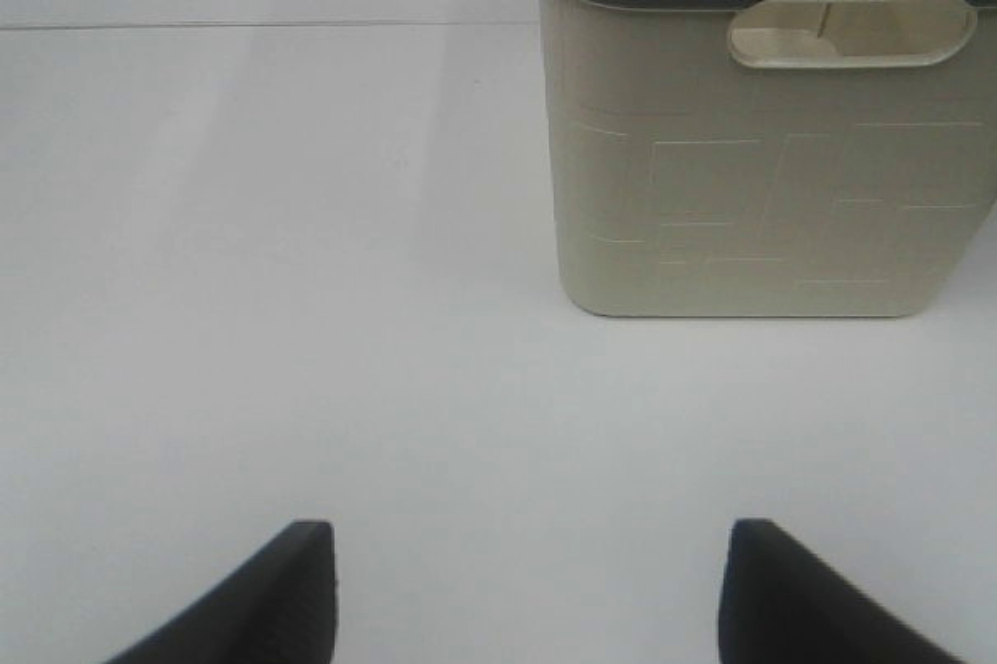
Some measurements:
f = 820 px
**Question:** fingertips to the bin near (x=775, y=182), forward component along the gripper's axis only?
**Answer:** 9.9in

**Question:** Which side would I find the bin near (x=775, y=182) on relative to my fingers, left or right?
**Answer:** right

